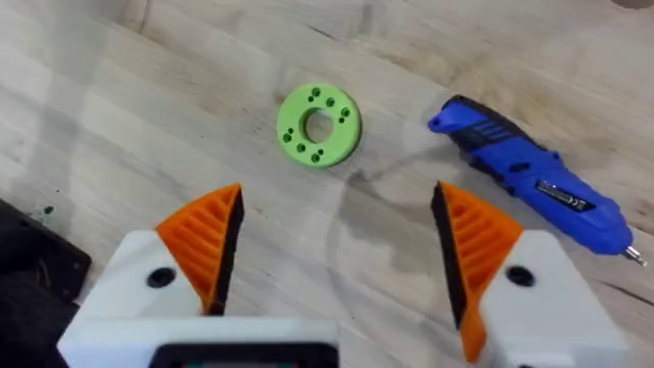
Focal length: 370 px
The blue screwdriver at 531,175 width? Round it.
5 cm
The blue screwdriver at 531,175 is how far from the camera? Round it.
33 cm
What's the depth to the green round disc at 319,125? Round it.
41 cm
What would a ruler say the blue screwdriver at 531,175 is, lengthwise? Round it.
20 cm
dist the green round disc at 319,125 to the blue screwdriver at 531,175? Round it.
22 cm
